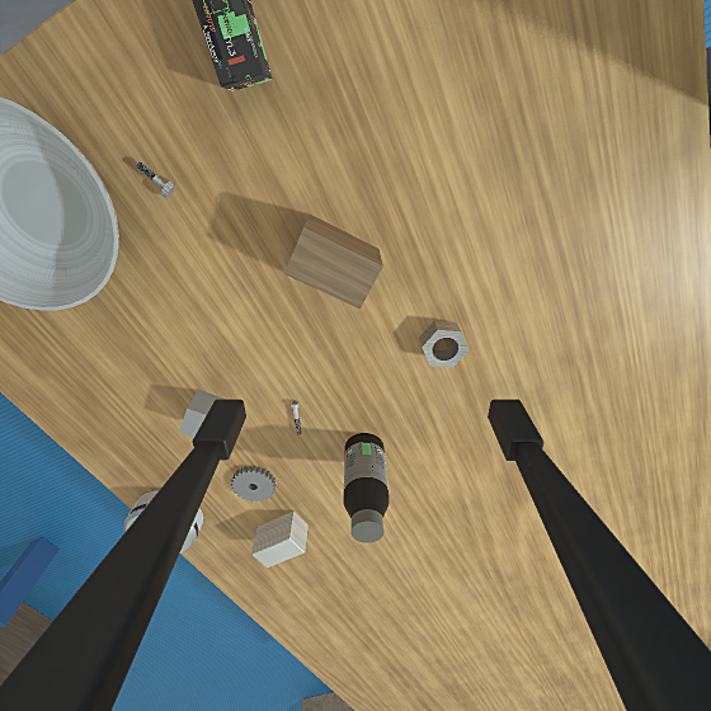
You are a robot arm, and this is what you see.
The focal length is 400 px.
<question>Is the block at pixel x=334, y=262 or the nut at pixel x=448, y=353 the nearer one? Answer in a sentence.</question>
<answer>The block is nearer the lens.</answer>
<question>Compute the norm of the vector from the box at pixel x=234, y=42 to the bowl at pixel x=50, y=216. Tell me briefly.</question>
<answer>8.2 in or so.</answer>
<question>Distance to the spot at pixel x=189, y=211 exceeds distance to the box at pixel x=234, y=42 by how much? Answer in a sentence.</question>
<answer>That's about 3.2 in.</answer>
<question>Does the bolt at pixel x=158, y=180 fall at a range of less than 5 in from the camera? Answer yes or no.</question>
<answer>no</answer>
